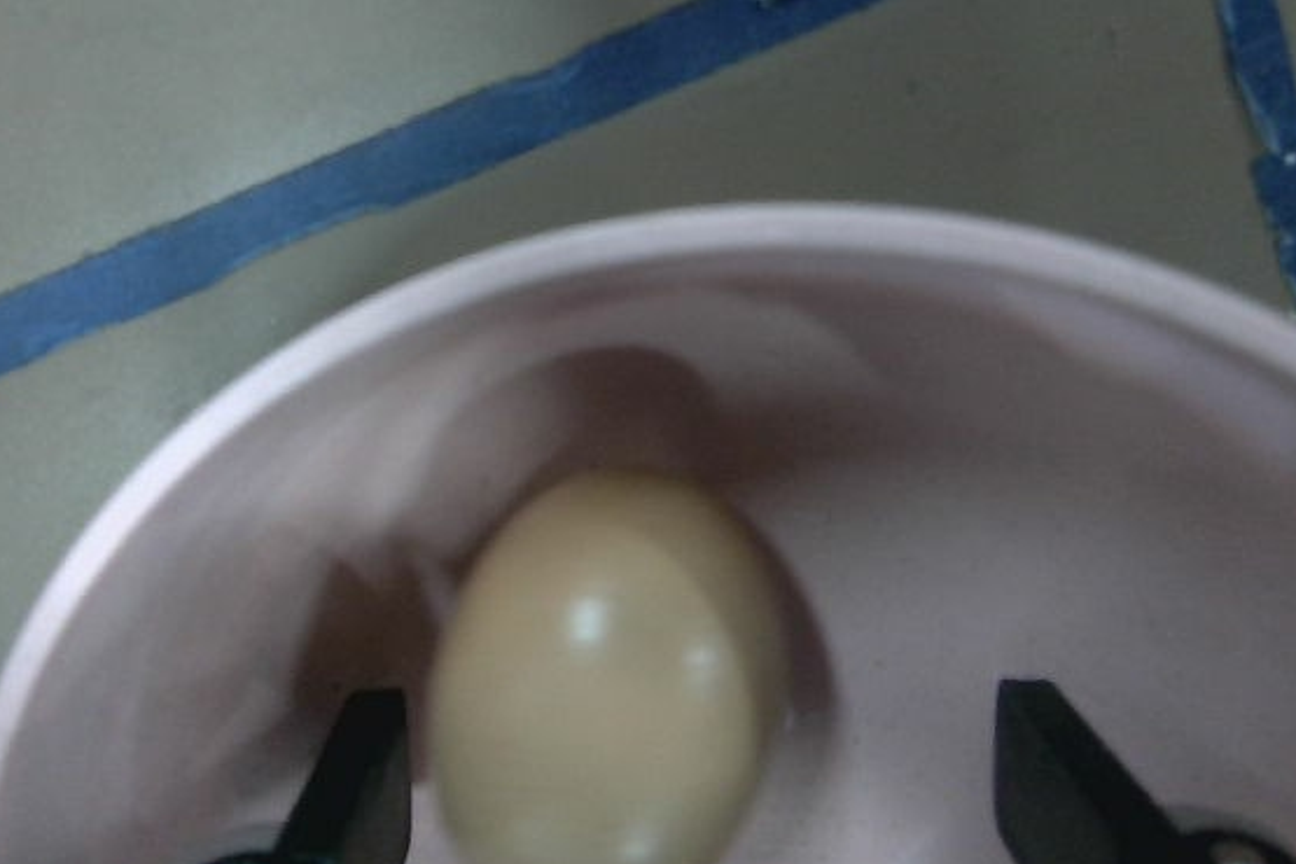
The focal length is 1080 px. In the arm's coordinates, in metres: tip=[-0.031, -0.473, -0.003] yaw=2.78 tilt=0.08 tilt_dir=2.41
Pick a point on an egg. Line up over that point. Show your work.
Egg: pixel (596, 687)
Where the gripper would land: (697, 726)
Gap right in the picture ≈ -0.015 m
Gap up in the picture ≈ 0.014 m
Picture right, in the arm's axes = (cos(yaw), sin(yaw)) = (cos(2.78), sin(2.78)) = (-0.935, 0.354)
Picture up, in the arm's axes = (-sin(yaw), cos(yaw)) = (-0.354, -0.935)
Move = gap right · picture right + gap up · picture up = -0.015 · (-0.935, 0.354) + 0.014 · (-0.354, -0.935) = (0.009, -0.018) m
Target = tip + move = (-0.031, -0.473) + (0.009, -0.018) = (-0.022, -0.491) m
Distance to move = √(0.009² + (-0.018)²) = 0.02012 m
Lined up to begin with (within 0.02 m)? 0.02012 ≥ 0.02, so no
